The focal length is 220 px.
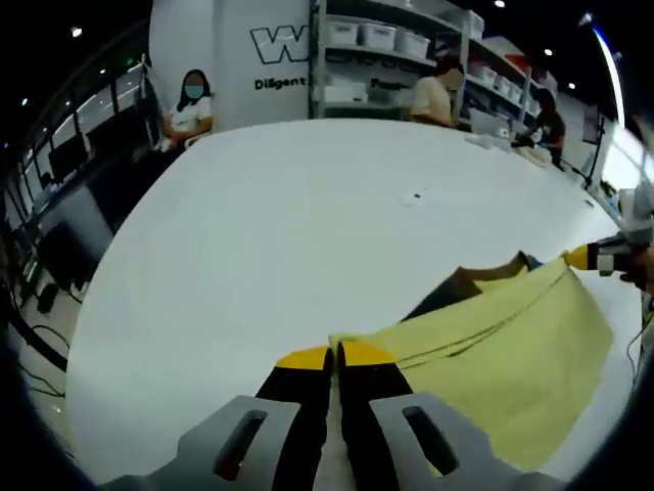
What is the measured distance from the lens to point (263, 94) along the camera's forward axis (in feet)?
5.807

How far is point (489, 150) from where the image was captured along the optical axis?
61.3cm

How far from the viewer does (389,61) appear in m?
1.777

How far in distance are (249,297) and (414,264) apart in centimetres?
14.9

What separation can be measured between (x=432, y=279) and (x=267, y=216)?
0.191m

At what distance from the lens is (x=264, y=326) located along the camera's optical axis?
0.146 meters

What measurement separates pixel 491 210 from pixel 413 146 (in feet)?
0.927

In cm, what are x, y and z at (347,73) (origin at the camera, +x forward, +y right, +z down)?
(181.1, 17.6, -185.9)

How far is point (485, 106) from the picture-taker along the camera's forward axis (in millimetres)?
2201

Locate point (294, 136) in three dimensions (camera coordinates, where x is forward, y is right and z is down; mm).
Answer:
(510, -96, -281)

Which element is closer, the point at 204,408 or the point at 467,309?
the point at 204,408

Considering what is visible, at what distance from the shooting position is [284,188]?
0.295m

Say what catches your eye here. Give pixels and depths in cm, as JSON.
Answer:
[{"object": "pale yellow garment", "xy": [501, 354], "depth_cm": 10.6}, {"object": "white table", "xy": [307, 215], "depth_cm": 24.7}]

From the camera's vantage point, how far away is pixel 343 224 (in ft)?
0.773

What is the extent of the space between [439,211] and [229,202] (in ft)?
0.937

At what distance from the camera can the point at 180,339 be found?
0.129 metres

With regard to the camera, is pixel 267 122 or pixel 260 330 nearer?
pixel 260 330

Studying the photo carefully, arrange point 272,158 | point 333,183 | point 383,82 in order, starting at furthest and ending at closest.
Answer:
1. point 383,82
2. point 272,158
3. point 333,183
